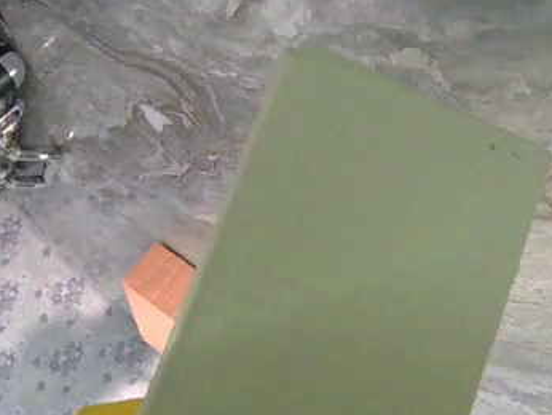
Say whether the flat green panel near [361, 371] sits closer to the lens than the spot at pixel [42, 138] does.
Yep.
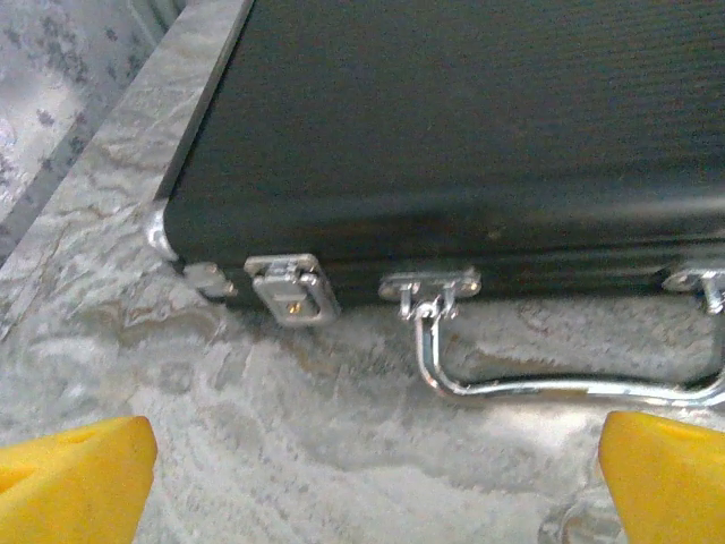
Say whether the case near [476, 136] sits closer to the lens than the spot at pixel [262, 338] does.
Yep.
